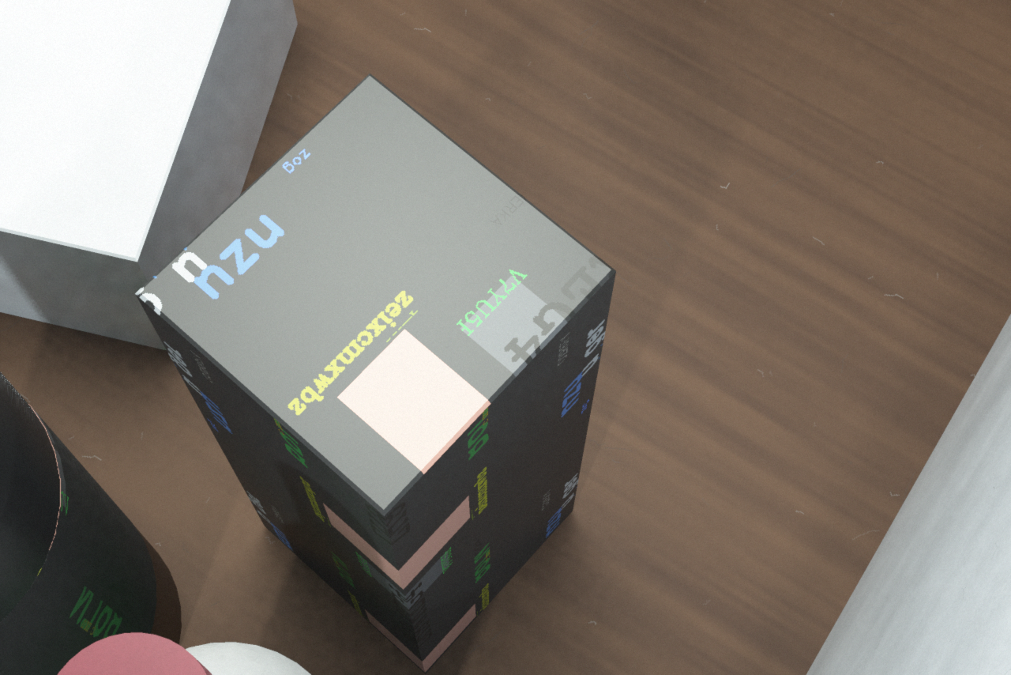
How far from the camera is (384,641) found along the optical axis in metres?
0.499

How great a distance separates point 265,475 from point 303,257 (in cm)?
9.2

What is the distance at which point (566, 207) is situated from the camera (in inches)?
21.86

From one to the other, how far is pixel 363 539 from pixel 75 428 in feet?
0.659

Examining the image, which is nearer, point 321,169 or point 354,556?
point 321,169

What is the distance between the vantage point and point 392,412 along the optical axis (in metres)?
0.317

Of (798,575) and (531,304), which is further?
(798,575)

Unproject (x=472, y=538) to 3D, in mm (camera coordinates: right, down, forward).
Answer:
(-9, 52, 403)

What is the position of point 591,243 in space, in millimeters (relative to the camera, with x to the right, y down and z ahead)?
(31, -34, 550)

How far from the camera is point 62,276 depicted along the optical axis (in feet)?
1.601

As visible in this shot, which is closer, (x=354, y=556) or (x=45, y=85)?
(x=354, y=556)

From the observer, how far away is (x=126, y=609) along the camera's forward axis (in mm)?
429

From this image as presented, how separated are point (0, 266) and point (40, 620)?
0.161 metres

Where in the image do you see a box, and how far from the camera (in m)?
[392,363], 0.321 m

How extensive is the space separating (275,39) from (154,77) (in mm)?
82

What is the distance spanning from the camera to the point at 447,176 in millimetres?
337

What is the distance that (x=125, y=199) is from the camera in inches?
18.37

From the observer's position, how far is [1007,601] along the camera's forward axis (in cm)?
24.3
